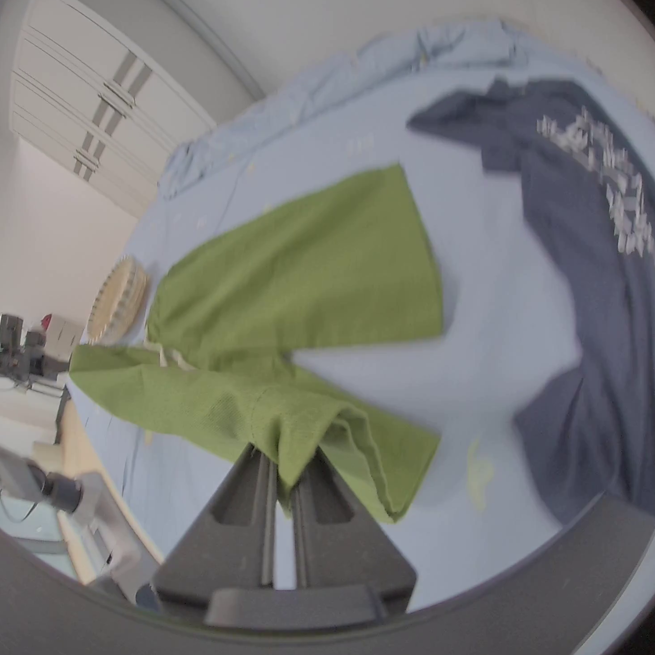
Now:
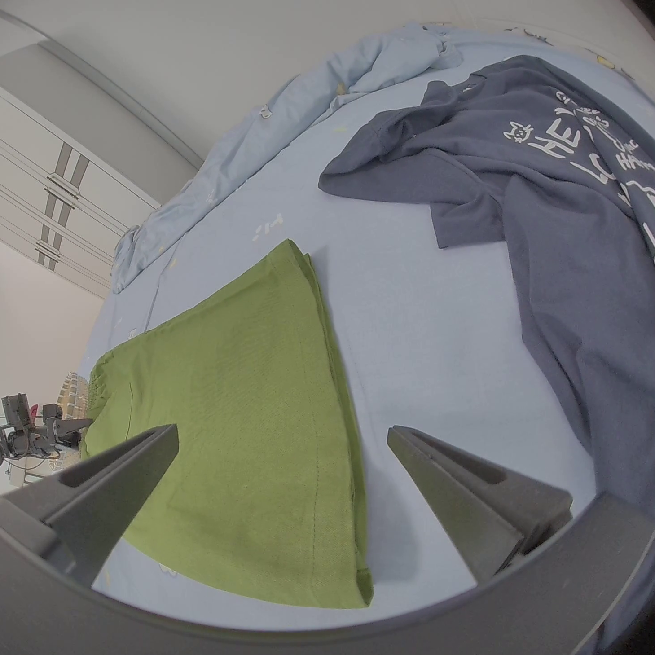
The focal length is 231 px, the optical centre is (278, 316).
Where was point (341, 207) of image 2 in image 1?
[422, 142]
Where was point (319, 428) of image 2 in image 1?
[411, 245]
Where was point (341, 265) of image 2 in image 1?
[422, 173]
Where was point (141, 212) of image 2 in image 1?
[196, 129]
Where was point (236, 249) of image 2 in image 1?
[329, 156]
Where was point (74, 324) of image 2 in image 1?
[101, 237]
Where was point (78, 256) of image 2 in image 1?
[118, 167]
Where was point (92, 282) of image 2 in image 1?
[126, 195]
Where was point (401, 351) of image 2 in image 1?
[458, 215]
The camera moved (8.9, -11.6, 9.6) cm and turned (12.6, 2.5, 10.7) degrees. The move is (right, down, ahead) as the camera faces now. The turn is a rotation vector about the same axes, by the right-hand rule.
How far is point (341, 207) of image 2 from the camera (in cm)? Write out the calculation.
Same point in image 1: (422, 142)
Lens distortion: too large to triangulate
Depth ~ 22.5 cm
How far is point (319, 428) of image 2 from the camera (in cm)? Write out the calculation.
Same point in image 1: (411, 245)
Lens distortion: too large to triangulate
Depth ~ 13.3 cm
